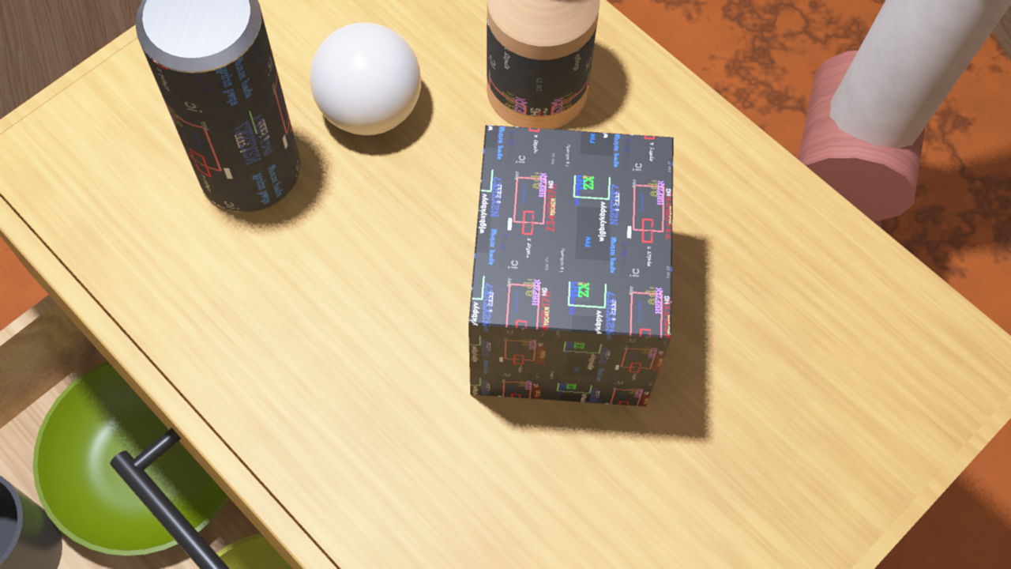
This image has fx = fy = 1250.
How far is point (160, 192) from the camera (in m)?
0.642
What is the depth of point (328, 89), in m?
0.617
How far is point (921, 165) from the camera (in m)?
1.081
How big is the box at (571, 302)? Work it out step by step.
Actual span ≈ 12.8 cm
Edges: (565, 401), (582, 131)
Span in pixels = √((582 − 565)² + (401 − 131)²) = 271 px
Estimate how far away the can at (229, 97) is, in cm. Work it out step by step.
Actual span ≈ 5.0 cm
Edges: (169, 113), (279, 84)
Span in pixels = √((279 − 169)² + (113 − 84)²) = 114 px
Distance from the camera = focal length × actual span / span in pixels = 1250 × 5.0 / 114 = 54.8 cm
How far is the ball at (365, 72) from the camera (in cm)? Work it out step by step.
Actual span ≈ 5.5 cm
Edges: (365, 23), (365, 134)
Span in pixels = 134 − 23 = 111 px
Distance from the camera = focal length × actual span / span in pixels = 1250 × 5.5 / 111 = 61.9 cm
